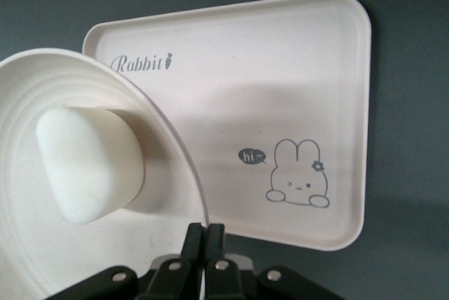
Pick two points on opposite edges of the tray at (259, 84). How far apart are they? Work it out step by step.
Actual size ≈ 22.1 cm
Edge pixels: (222, 7), (254, 237)
Size in pixels = sqrt((254 - 222)^2 + (237 - 7)^2) = 232 px
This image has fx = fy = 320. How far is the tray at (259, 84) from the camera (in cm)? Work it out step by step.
Depth = focal length * actual size / size in pixels = 320 * 22.1 / 232 = 30.5 cm
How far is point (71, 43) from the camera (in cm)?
37.9
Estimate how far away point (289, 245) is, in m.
0.305
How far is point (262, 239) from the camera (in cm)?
31.6
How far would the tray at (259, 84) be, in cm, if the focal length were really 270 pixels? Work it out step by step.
Depth = focal length * actual size / size in pixels = 270 * 22.1 / 232 = 25.7 cm
